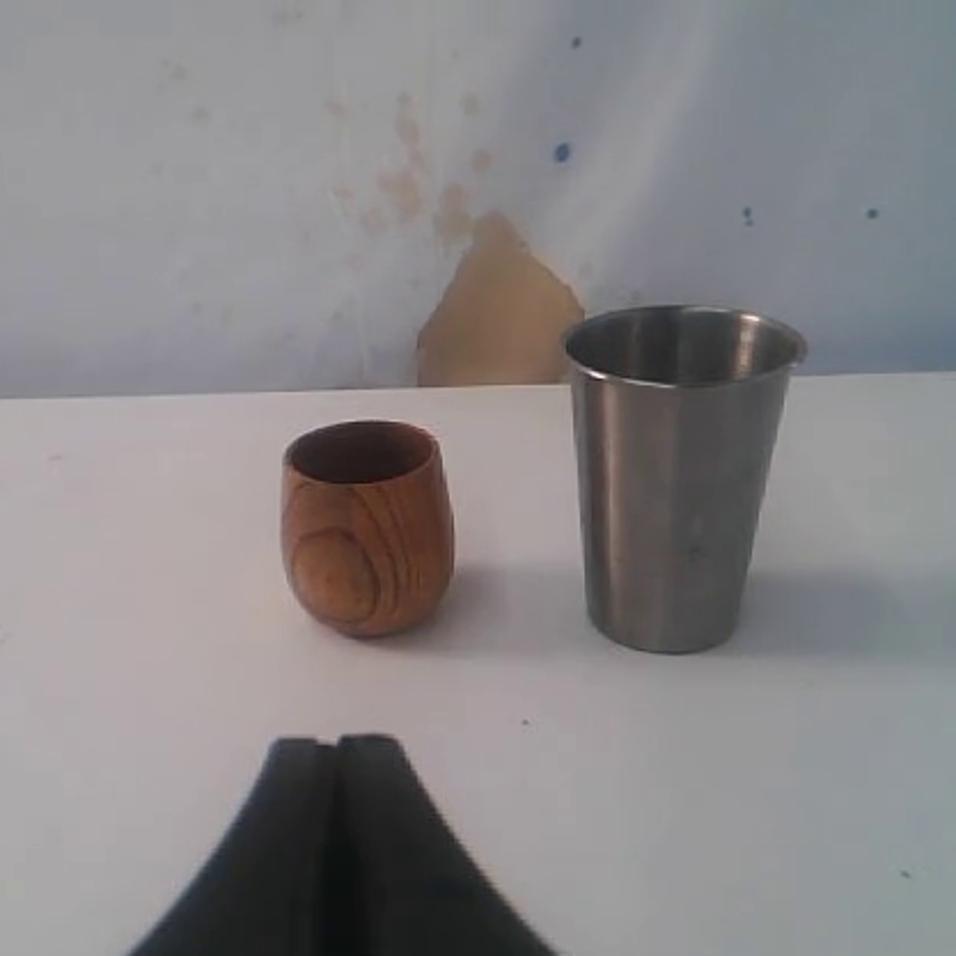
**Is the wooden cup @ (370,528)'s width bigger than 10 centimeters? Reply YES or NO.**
NO

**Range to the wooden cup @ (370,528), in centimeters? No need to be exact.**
43 centimeters

